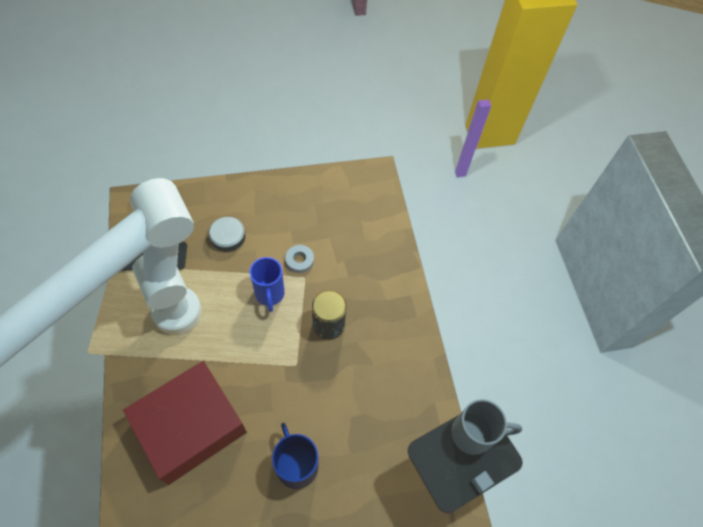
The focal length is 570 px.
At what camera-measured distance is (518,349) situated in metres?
2.22

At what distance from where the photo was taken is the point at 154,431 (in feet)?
3.59

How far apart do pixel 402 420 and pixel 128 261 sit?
2.095ft

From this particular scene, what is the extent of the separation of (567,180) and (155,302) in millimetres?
2091

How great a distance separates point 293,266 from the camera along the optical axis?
135.0 cm

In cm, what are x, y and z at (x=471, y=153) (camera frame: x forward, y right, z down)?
(246.2, 51.8, -47.7)

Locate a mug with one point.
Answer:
[264,276]

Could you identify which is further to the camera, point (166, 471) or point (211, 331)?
point (211, 331)

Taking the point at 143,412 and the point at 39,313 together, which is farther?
the point at 143,412

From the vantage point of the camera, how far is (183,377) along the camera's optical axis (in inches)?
45.14

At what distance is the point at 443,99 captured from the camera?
9.316 ft

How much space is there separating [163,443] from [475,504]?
621 mm

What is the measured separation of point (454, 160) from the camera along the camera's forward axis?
8.716ft

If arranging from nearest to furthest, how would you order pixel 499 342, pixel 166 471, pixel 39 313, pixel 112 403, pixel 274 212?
pixel 39 313
pixel 166 471
pixel 112 403
pixel 274 212
pixel 499 342

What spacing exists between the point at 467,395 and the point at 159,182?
1512mm

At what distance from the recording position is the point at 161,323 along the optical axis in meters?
1.25

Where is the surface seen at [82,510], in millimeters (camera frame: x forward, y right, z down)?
(1876, -887, 815)

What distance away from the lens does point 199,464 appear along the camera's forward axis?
1.14 meters

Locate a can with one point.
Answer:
[329, 314]
